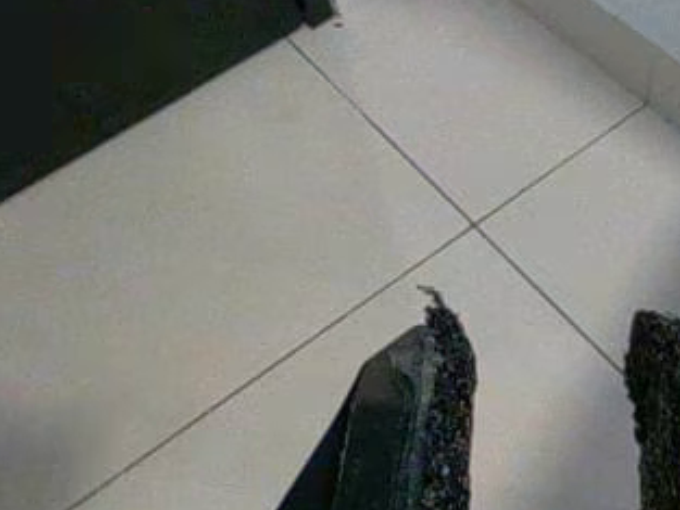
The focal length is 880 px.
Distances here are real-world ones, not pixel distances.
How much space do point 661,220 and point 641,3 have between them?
9.35 inches

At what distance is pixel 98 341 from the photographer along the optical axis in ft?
3.24

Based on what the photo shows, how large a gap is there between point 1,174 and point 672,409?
1.10 metres

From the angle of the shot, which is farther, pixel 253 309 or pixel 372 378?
pixel 253 309

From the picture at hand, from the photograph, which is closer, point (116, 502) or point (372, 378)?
point (372, 378)

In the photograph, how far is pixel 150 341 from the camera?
0.97 meters

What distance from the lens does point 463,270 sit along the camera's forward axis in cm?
93.4

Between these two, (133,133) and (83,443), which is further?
(133,133)

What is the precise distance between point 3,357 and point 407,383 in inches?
38.89

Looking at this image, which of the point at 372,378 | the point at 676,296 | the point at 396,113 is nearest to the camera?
the point at 372,378

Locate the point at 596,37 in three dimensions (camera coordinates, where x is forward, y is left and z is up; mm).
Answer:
(1016, -310, 264)

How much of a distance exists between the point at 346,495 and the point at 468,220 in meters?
0.90

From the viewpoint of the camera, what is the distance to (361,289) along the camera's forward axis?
94.9 cm

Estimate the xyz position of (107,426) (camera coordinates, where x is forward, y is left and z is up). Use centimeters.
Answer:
(93.3, 23.1, -17.3)

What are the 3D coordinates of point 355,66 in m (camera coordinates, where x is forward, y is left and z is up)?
(1.134, -0.023, 0.247)

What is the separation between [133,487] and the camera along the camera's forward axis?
893 mm

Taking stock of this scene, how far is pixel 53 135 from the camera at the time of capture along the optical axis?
1.10m

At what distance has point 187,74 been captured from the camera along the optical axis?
1138 millimetres

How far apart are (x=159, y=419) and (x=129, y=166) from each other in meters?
0.35

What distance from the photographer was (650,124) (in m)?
0.98

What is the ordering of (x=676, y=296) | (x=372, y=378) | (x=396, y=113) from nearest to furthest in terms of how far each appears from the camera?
(x=372, y=378) → (x=676, y=296) → (x=396, y=113)

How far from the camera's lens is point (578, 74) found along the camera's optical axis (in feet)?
3.43

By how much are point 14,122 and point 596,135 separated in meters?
0.67
